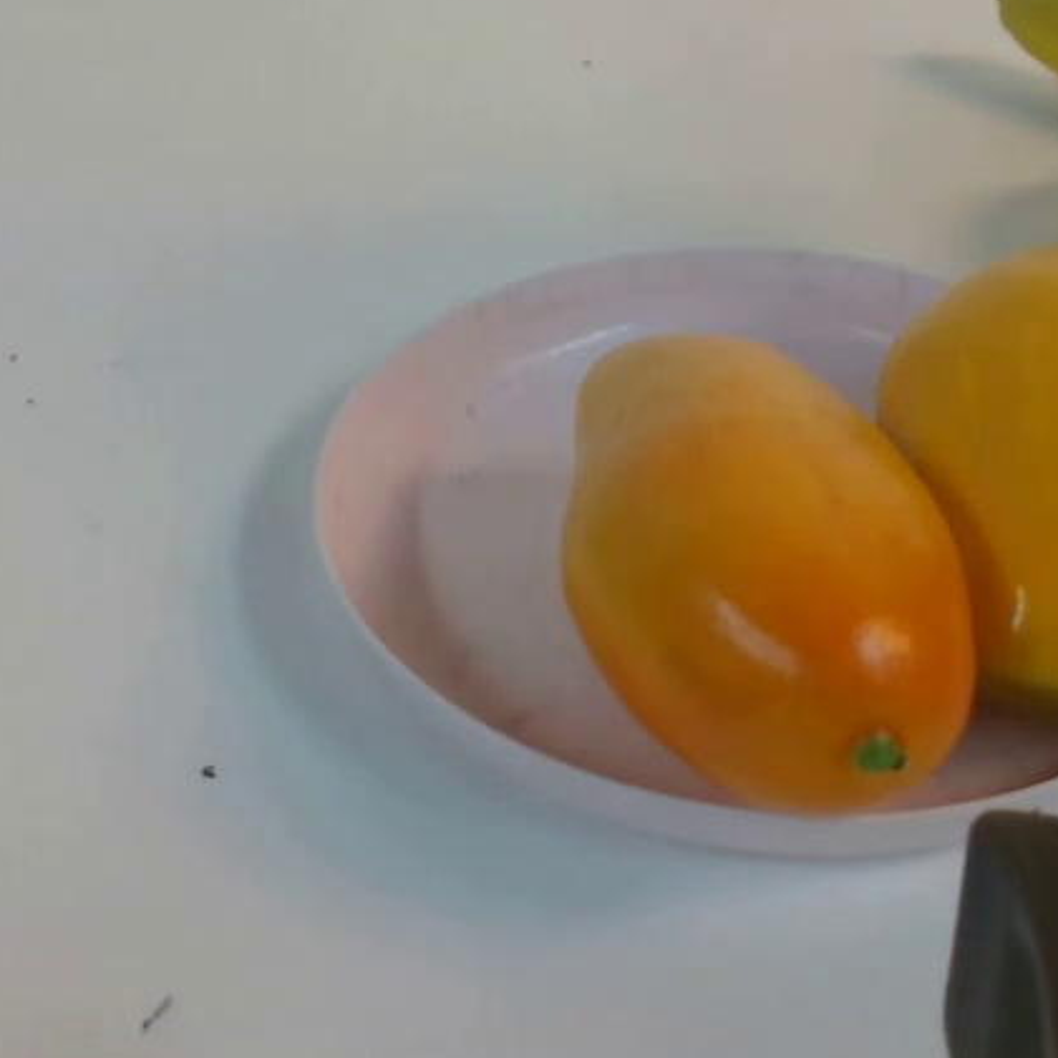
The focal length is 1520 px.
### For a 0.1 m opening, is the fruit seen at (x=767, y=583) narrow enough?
yes

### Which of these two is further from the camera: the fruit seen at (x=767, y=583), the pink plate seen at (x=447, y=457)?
The pink plate is further.

